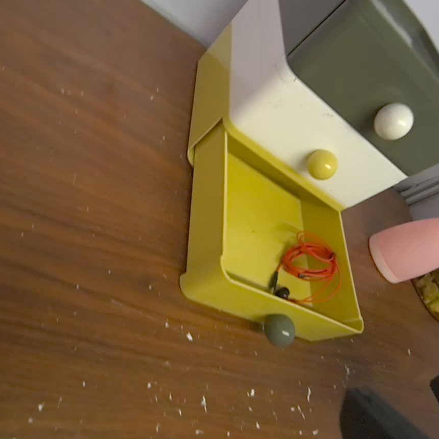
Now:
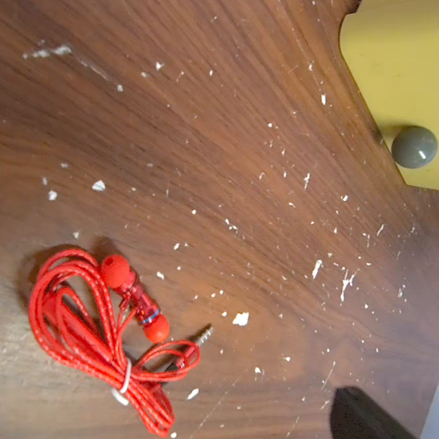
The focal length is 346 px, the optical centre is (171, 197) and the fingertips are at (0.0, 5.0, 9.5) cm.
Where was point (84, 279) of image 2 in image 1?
out of view
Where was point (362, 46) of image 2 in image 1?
[198, 291]
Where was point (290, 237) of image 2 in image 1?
out of view
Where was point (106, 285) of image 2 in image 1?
out of view
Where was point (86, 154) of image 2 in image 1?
out of view
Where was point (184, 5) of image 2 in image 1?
[48, 357]
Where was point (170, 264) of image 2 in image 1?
out of view
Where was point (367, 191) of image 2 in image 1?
[272, 372]
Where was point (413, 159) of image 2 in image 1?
[281, 338]
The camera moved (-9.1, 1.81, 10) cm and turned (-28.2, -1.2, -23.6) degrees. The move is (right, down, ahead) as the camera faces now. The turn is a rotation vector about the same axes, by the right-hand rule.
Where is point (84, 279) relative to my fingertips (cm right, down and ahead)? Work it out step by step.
Same point in image 1: out of view, so can't triangulate
Depth ≈ 13.7 cm
Right of the camera ≈ -3.5 cm
Down from the camera ≈ 3.0 cm
From the fingertips = (right, down, depth) - fingertips = (-3.5, 3.0, 13.7) - (0.0, 5.0, 9.5) = (-3.5, -2.0, 4.2) cm
Between the fingers? no
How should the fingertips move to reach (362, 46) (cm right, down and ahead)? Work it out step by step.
Same point in image 1: (198, 291)
Lens distortion: small
Corrected for the turn = (198, 291) rotated by (28.2, 1.2, 23.6) degrees = (200, 126)
Parallax in x = 200 - 362 = -162 px
Pixels from centre = 200 - 171 = 29 px
Depth = (focal length × move right - pixels from centre × move ahead) / parallax = (346 × (-9.1) - 29 × 10) / (-162) = (-3148.6 - 290) / (-162) = -3438.6 / (-162) = 21.2 cm
Right of the camera ≈ 11.7 cm
Down from the camera ≈ -8.7 cm
From the fingertips = (right, down, depth) - fingertips = (11.7, -8.7, 21.2) - (0.0, 5.0, 9.5) = (11.7, -13.7, 11.7) cm
Between the fingers? no
